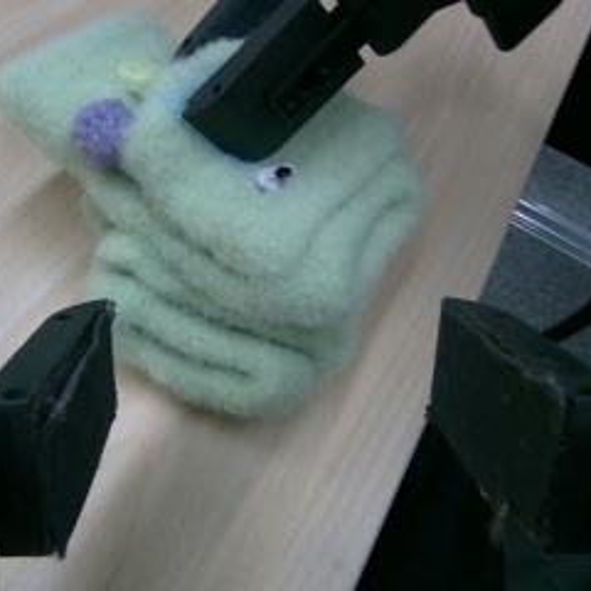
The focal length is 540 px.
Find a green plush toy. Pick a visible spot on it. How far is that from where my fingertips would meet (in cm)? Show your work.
Where the fingertips would meet: at (279, 331), depth ≈ 11.4 cm
Green plush toy: at (247, 249), depth ≈ 12.2 cm
Ahead = object depth - fingertip depth = 12.2 - 11.4 = 0.8 cm
Right of the fingertips ≈ -0.7 cm
Down from the fingertips ≈ -1.8 cm
Straight-line distance = sqrt(ahead^2 + right^2 + down^2) = sqrt(0.8^2 + (-0.7)^2 + (-1.8)^2) = 2.1 cm
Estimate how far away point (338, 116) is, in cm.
14.8
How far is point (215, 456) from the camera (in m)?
0.140
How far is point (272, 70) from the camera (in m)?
0.121
